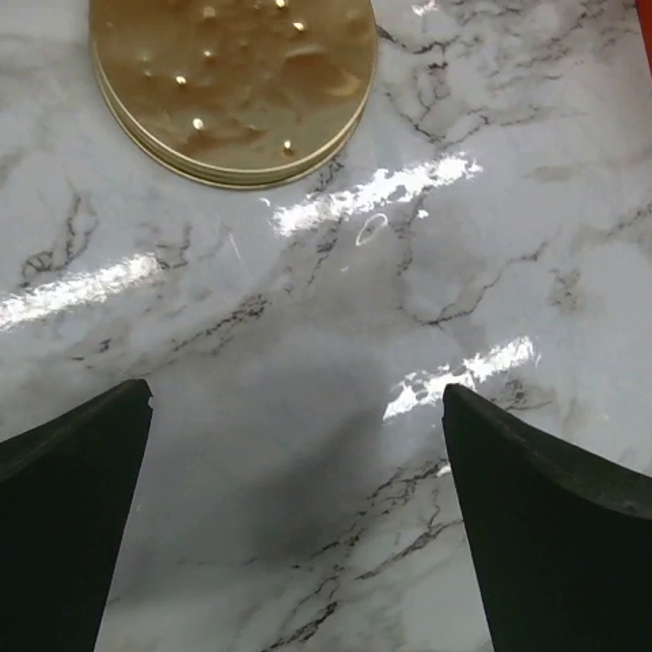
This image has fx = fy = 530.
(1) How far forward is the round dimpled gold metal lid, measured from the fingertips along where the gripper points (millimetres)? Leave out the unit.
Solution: 69
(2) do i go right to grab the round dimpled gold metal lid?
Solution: No.
